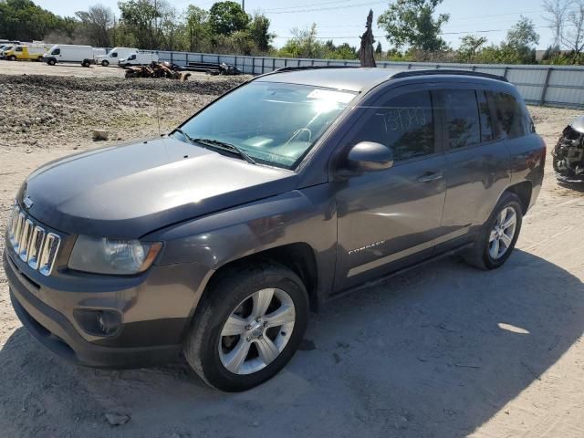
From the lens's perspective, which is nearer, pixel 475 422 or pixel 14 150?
pixel 475 422

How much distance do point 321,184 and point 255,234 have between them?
60 cm

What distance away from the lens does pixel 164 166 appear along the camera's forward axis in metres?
2.98

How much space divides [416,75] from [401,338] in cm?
204

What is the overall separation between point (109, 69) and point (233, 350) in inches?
1827

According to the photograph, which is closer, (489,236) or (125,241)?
(125,241)

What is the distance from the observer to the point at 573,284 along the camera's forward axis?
4590mm

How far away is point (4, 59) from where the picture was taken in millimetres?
47844

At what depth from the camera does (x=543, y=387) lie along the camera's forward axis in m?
3.09

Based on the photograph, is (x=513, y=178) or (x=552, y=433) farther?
(x=513, y=178)

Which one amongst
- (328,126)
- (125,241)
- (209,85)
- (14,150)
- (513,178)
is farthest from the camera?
(209,85)

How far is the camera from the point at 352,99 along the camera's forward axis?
10.9 feet

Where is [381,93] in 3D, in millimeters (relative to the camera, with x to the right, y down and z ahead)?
(639, -892, 3406)

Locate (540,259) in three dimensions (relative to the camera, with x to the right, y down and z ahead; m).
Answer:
(2.67, 0.44, 5.14)

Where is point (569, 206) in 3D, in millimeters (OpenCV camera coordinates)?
(4125, -183, 7109)

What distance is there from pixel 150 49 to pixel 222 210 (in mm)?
75817

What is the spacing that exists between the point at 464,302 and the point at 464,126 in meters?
1.52

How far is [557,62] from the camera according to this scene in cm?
3825

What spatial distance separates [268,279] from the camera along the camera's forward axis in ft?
9.04

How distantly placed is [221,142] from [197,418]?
181 centimetres

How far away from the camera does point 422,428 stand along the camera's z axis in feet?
8.79

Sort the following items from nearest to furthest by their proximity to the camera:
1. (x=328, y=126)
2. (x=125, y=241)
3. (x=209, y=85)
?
(x=125, y=241), (x=328, y=126), (x=209, y=85)

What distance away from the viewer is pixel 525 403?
2.93 metres
